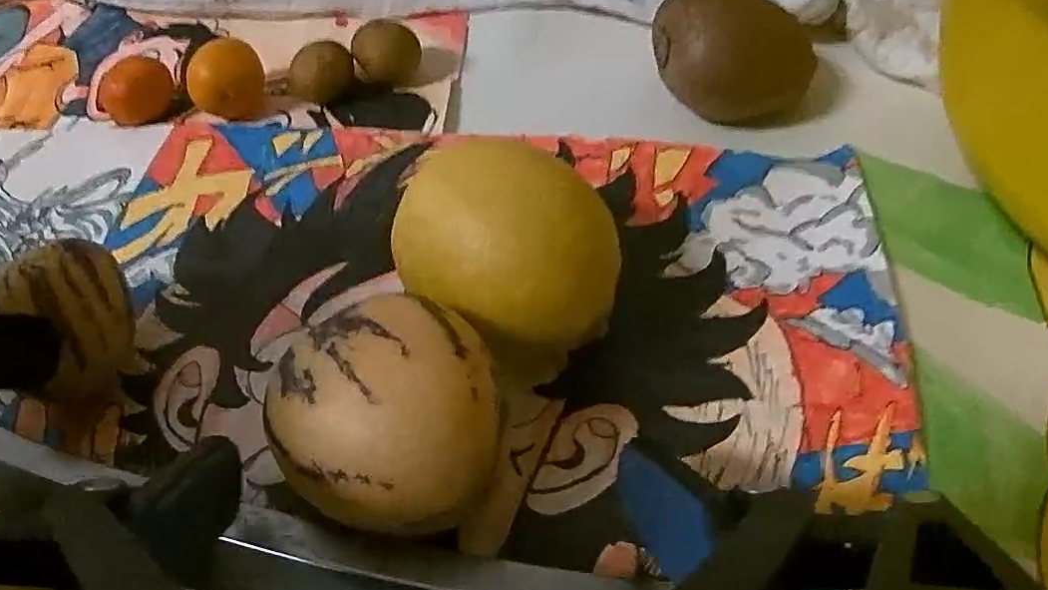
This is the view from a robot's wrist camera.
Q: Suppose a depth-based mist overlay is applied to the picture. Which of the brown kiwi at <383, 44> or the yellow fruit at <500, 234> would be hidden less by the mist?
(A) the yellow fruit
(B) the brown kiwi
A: A
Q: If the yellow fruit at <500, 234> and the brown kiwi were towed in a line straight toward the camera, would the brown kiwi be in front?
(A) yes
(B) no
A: B
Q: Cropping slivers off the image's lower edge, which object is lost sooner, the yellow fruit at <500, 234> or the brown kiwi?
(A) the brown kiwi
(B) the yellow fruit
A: B
